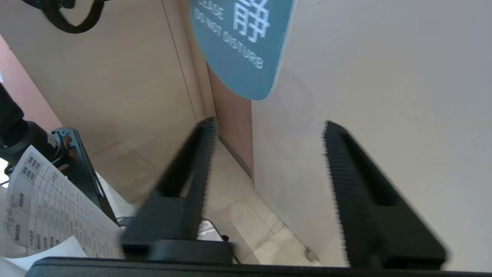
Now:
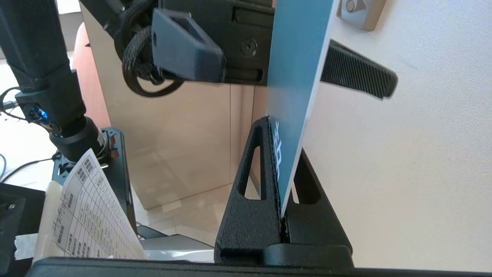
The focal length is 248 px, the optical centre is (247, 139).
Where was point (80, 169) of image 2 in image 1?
[25, 167]
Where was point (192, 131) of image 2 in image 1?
[153, 114]
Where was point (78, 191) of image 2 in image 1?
[29, 190]
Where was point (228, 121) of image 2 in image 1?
[188, 96]
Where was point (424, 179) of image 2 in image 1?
[366, 100]
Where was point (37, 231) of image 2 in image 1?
out of view
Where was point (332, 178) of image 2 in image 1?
[293, 124]
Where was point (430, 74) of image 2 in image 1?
out of view
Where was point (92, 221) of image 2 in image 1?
[56, 216]
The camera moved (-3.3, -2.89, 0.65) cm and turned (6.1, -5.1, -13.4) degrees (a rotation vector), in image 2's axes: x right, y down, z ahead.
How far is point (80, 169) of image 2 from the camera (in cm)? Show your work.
Match in image 1: (25, 167)
Lens distortion: small
Corrected for the turn = (25, 167) rotated by (-6.1, 5.1, 13.4) degrees = (57, 144)
Disparity in y = 144 - 169 = -25 px
Pixels from centre = 144 - 139 = 5 px
Depth = (focal length * move down - pixels from centre * move ahead) / disparity = (248 * (-2.89) - 5 * 0.65) / (-25) = (-716.72 - 3.25) / (-25) = -719.97 / (-25) = 28.8 cm
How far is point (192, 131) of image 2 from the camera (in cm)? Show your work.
Match in image 1: (153, 114)
Lens distortion: small
Corrected for the turn = (153, 114) rotated by (-6.1, 5.1, 13.4) degrees = (183, 123)
Disparity in x = 183 - 192 = -9 px, too small to triangulate
Estimated depth: about 85.0 cm
